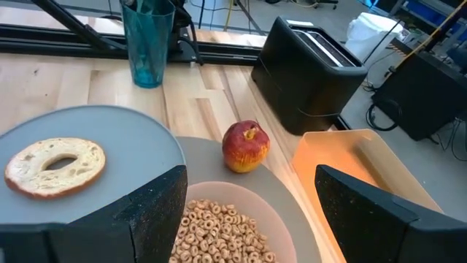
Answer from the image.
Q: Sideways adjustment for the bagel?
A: Measured left/right from the fingertips, the bagel sits 0.243 meters left.
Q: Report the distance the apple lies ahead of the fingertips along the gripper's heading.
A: Along the gripper's pointing direction, the apple lies ahead of the fingertips by 0.232 meters.
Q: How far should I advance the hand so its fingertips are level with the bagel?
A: Along the tool axis, the bagel sits beyond the tool tip by 0.154 meters.
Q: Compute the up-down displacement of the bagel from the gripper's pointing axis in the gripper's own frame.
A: Aligning the fingers with the bagel, as seen in the wrist camera, takes a vertical move of 0.105 meters down.
